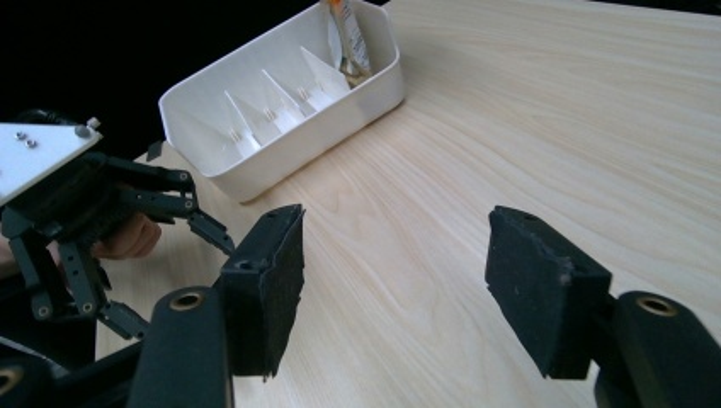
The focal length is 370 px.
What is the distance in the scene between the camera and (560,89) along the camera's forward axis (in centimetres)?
32.8

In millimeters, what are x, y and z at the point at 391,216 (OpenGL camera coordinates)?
(26, -10, -297)

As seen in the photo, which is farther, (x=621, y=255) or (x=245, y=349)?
(x=621, y=255)

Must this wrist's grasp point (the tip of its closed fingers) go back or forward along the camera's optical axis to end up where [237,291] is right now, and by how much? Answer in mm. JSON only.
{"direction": "back", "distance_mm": 43}

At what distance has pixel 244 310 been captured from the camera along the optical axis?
0.070m

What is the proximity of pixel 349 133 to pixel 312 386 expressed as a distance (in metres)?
0.241

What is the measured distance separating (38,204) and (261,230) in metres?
0.211

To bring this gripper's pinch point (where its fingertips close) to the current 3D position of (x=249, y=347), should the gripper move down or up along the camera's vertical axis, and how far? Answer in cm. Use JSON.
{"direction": "down", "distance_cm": 2.2}

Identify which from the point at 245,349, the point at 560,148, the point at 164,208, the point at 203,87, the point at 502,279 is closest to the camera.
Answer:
the point at 245,349

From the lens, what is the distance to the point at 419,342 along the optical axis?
0.734ft

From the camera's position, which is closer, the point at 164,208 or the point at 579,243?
the point at 579,243

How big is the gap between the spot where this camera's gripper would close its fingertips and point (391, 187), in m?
0.209

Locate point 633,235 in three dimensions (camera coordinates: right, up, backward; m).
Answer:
(0.164, -0.019, -0.220)

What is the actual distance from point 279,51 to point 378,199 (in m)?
0.237

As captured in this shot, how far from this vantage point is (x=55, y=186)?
22.1cm

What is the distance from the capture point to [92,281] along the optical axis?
0.735 ft

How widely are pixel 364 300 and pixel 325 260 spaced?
51 millimetres

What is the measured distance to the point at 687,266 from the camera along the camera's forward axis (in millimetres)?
200

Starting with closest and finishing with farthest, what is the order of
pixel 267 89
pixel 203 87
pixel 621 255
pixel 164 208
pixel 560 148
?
pixel 621 255 < pixel 164 208 < pixel 560 148 < pixel 203 87 < pixel 267 89

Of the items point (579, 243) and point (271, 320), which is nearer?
point (271, 320)

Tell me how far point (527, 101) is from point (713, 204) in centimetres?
15.8

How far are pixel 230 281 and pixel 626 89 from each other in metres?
0.352

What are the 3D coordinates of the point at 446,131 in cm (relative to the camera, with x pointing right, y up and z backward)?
(8.0, 6.7, -34.2)

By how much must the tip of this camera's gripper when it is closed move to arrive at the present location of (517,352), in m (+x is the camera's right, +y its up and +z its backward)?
(0.078, -0.075, -0.089)

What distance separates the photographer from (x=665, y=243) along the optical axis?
0.692 ft

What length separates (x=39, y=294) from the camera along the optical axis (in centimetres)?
21.4

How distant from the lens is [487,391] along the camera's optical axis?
0.194 m
